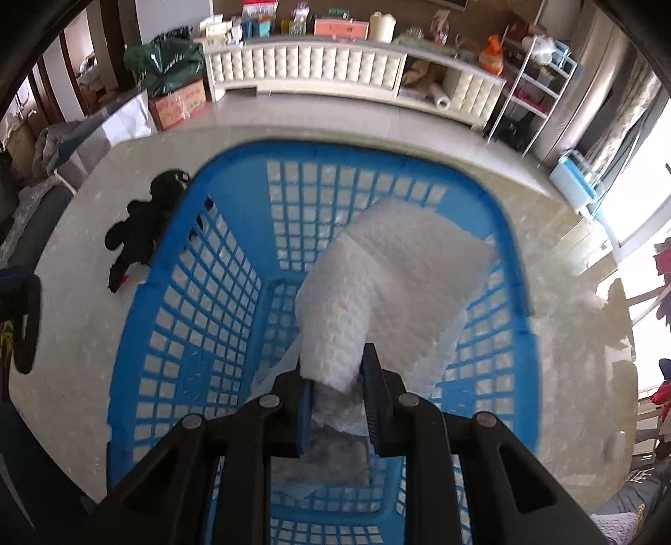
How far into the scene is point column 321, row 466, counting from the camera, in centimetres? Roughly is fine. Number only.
11
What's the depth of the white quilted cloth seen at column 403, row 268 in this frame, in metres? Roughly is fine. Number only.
0.12
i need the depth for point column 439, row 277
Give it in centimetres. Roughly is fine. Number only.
12
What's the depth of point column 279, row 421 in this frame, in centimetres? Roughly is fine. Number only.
7
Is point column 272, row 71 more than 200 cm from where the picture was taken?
no
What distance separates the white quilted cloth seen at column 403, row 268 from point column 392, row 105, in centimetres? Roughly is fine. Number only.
152
